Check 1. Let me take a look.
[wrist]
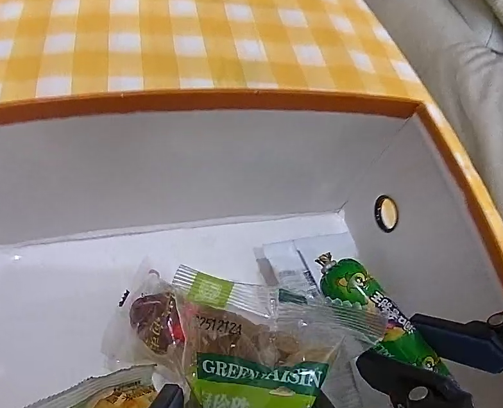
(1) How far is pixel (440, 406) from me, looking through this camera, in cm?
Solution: Roughly 13.8 cm
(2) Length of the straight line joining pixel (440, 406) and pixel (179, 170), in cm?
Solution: Roughly 16.9 cm
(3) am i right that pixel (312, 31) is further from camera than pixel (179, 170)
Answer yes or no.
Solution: Yes
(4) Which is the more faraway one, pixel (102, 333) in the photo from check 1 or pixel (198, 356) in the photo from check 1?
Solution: Pixel (102, 333) in the photo from check 1
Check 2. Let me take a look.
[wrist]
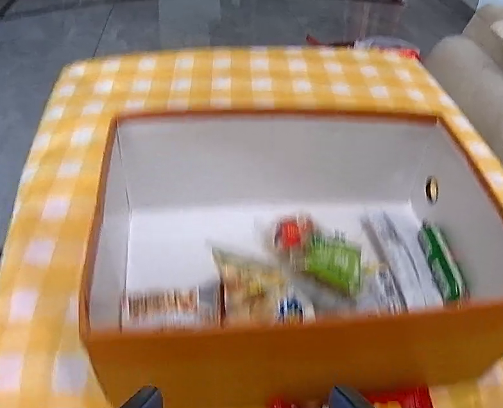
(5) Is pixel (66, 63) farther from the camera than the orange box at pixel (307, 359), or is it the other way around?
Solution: Pixel (66, 63)
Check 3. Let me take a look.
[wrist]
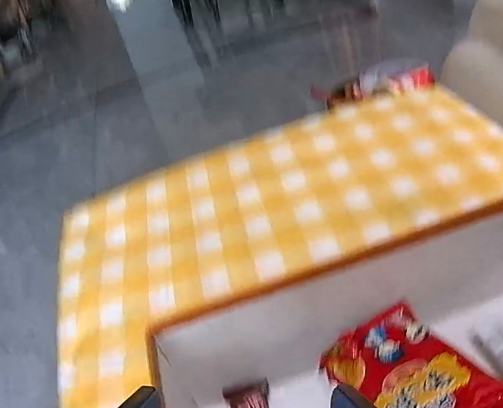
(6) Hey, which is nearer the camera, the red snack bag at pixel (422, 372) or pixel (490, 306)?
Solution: The red snack bag at pixel (422, 372)
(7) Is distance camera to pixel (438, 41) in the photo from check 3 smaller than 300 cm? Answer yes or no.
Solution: Yes
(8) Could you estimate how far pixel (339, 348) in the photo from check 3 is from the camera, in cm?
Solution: Roughly 29.5 cm
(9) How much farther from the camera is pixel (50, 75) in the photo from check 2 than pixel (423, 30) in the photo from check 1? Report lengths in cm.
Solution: 88.7 cm
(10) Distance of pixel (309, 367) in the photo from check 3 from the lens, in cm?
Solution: Roughly 35.2 cm
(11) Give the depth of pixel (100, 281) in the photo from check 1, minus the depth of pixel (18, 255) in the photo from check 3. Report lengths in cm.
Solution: -106.1 cm
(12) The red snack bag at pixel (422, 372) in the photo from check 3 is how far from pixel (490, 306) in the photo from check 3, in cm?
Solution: Roughly 14.7 cm
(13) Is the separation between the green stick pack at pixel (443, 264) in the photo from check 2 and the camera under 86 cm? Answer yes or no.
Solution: Yes
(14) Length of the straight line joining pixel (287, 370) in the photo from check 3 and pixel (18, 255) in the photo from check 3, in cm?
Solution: Roughly 122.0 cm
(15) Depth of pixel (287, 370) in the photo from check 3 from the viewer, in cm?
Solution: Roughly 34.7 cm
